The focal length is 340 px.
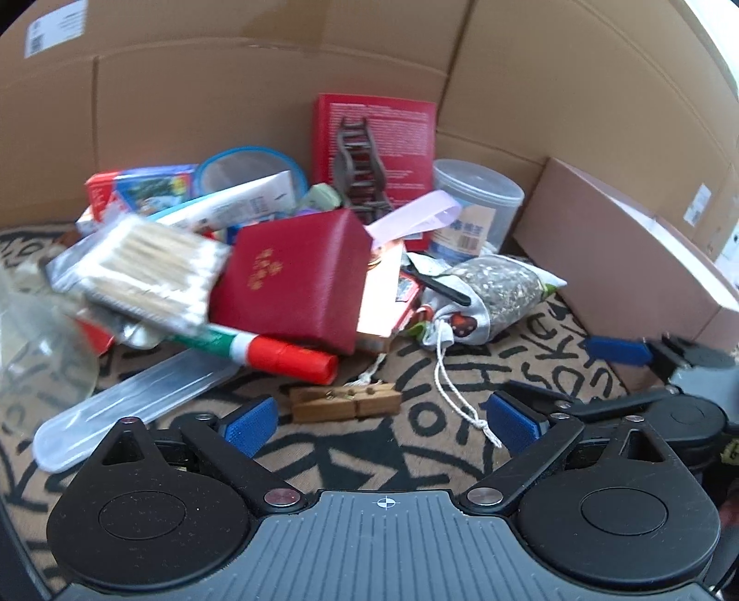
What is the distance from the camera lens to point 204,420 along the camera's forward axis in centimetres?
9.5

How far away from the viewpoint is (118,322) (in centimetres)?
13.6

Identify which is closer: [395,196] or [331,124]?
[331,124]

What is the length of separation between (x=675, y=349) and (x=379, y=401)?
0.208m

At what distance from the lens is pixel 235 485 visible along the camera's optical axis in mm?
63

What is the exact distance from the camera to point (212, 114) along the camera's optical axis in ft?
0.779

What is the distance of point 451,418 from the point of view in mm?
192

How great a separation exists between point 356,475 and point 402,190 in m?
0.223

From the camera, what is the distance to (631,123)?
0.320 meters

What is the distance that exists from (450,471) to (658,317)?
0.710ft

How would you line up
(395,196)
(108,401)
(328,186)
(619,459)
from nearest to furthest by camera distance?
1. (619,459)
2. (108,401)
3. (328,186)
4. (395,196)

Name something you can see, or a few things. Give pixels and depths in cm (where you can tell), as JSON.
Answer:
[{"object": "flat clear plastic case", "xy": [134, 407]}, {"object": "red-capped marker", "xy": [277, 354], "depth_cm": 15.0}, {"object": "red gift box", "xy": [296, 278], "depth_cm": 16.2}, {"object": "wooden clothespin", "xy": [345, 402], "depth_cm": 17.6}]

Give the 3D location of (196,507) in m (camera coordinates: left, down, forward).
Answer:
(0.036, 0.037, 0.052)

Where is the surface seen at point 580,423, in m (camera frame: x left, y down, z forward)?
(-0.059, 0.033, 0.088)

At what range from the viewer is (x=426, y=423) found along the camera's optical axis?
187 mm

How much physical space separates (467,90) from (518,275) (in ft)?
0.637

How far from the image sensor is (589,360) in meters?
0.268

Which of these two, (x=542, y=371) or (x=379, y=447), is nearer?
(x=379, y=447)
